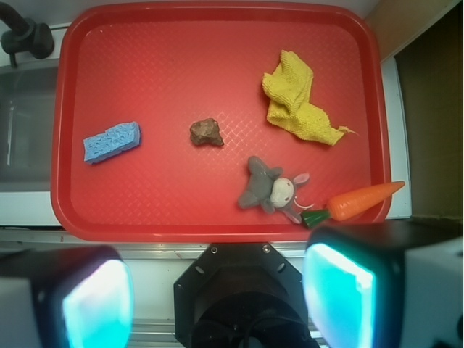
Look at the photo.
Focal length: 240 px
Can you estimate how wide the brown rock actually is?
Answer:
34 millimeters.
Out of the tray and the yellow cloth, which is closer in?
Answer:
The yellow cloth.
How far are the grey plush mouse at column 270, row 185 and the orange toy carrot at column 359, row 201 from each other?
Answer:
109 millimeters.
